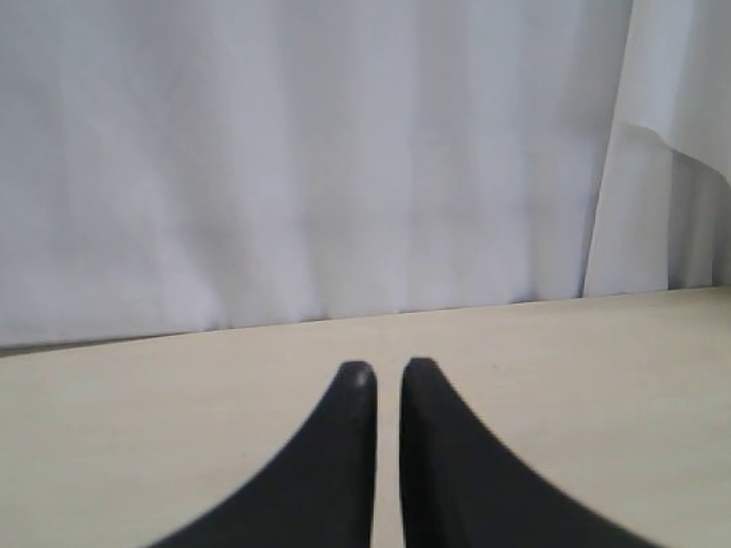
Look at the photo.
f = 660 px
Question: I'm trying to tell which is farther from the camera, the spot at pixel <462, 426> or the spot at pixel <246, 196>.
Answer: spot at pixel <246, 196>

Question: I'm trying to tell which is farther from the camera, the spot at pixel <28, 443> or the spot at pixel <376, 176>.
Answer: spot at pixel <376, 176>

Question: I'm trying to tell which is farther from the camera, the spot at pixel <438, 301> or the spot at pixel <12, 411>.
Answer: spot at pixel <438, 301>

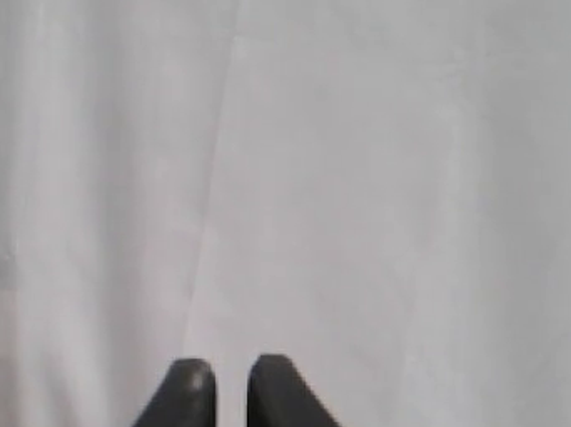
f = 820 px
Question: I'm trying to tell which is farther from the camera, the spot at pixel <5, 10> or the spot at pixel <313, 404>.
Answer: spot at pixel <5, 10>

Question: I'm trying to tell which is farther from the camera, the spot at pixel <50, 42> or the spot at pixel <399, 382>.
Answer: spot at pixel <50, 42>

